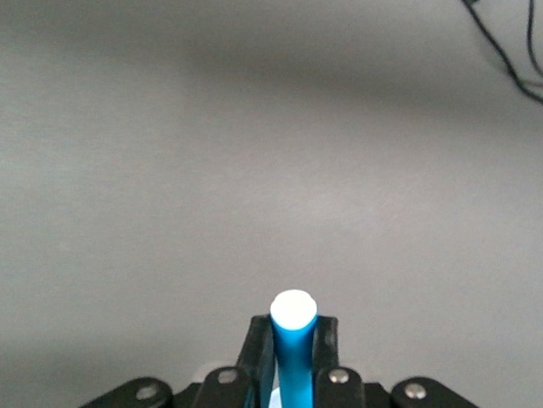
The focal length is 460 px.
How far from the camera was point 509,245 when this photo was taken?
16.09 inches

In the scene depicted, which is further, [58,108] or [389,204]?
[389,204]

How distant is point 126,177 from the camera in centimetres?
35.7

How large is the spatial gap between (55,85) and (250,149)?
153 mm

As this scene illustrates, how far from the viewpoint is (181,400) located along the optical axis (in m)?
0.121

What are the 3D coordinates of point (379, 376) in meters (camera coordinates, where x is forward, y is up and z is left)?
(0.373, -0.144, -0.090)

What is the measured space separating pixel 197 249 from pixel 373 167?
0.164m

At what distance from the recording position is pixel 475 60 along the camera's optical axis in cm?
41.7

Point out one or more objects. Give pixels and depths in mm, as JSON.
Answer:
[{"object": "blue marker", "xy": [294, 387], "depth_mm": 158}]

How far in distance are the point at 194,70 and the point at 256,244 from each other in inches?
5.88

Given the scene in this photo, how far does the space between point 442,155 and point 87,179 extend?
0.300 meters

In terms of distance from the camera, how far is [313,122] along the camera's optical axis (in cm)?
38.5

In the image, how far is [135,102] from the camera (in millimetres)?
362

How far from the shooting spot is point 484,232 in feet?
1.329

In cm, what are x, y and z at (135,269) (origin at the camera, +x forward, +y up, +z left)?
(35.4, -4.9, 10.2)

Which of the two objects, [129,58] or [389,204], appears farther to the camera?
[389,204]

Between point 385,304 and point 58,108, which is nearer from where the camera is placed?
point 58,108

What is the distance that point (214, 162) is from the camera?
1.211 ft
